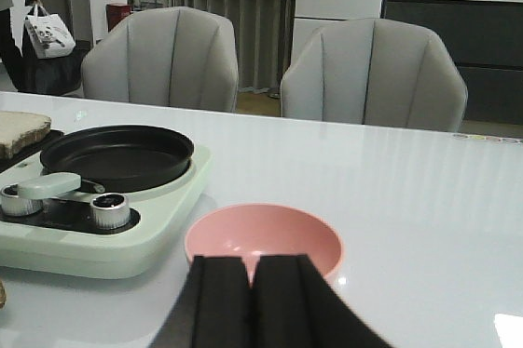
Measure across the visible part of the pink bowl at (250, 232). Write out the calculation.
Actual span ≈ 13.1 cm
Edge pixels: (185, 241), (342, 243)
Span in pixels = sqrt((342 - 185)^2 + (243 - 241)^2) = 157 px
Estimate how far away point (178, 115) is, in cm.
89.6
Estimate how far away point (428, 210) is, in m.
0.561
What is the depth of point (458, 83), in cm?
115.4
